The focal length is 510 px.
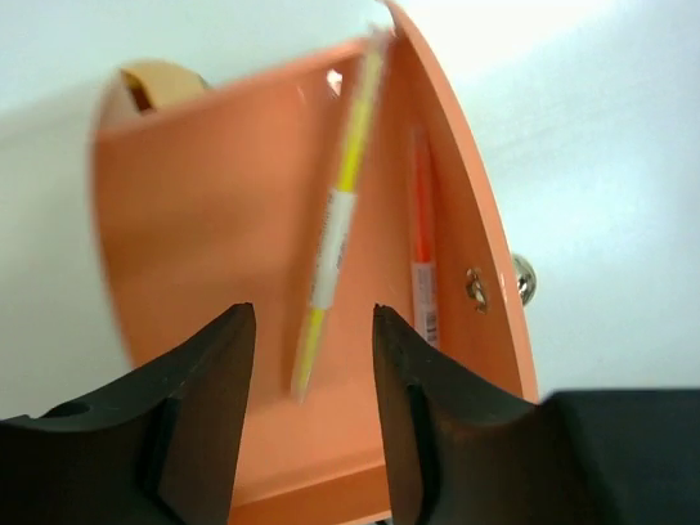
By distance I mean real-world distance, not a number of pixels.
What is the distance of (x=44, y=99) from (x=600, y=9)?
1.266 feet

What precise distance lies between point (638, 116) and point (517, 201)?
0.102 metres

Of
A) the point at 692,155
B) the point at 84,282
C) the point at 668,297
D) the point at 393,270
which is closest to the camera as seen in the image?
the point at 84,282

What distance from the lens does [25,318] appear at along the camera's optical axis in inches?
5.30

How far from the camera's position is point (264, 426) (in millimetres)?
224

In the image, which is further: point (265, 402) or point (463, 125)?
point (265, 402)

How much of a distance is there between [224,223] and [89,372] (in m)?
0.076

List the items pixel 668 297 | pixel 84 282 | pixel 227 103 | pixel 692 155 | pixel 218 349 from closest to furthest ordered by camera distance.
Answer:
pixel 218 349, pixel 84 282, pixel 227 103, pixel 692 155, pixel 668 297

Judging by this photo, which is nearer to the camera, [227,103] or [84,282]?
[84,282]

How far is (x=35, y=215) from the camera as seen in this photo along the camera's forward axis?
0.449 ft

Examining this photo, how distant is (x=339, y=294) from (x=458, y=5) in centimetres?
23.7

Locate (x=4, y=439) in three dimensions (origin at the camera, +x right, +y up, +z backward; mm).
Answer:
(-29, -15, -42)

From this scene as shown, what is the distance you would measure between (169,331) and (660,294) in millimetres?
390

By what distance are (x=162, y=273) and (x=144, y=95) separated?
6.7 cm

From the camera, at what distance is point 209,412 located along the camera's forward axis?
0.335 ft

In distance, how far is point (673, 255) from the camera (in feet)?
1.330

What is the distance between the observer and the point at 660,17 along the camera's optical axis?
34.1 centimetres

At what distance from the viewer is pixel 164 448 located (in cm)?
7.5

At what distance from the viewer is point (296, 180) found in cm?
18.6

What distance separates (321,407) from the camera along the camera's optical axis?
222mm

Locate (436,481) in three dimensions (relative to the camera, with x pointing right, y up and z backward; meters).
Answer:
(0.012, -0.029, -0.068)

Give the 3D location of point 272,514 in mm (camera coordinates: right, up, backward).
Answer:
(-35, -114, -228)

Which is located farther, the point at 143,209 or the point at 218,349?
the point at 143,209
